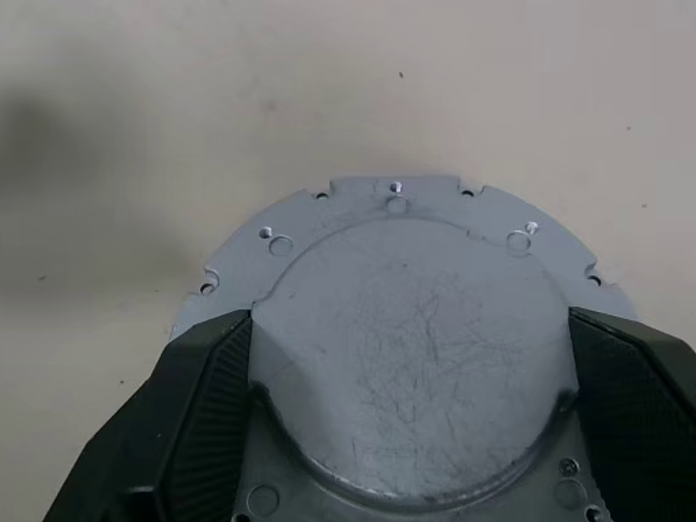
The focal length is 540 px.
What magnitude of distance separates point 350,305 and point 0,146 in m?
0.14

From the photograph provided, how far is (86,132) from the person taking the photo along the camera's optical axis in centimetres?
17.3

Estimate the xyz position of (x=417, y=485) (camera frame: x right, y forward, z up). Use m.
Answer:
(0.010, 0.079, -0.033)

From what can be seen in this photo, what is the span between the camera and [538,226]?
0.362ft

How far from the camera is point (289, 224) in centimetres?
11.0

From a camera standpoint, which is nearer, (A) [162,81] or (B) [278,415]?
(B) [278,415]

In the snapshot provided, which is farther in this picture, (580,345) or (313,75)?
(313,75)

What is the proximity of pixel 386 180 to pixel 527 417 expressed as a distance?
0.185 feet

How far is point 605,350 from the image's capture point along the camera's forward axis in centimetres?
8.1

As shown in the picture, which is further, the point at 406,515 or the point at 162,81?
the point at 162,81

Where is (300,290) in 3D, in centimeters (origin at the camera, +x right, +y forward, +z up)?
(-0.9, 9.7, -0.5)

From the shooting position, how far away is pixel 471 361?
0.09 metres

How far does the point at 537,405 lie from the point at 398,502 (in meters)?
0.03

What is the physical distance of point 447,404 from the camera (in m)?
0.09

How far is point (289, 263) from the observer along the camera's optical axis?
0.10 meters

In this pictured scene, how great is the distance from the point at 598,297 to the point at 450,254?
30 millimetres

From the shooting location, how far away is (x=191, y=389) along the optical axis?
6.7cm

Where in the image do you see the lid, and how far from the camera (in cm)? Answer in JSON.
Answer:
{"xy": [406, 363], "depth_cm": 8.9}
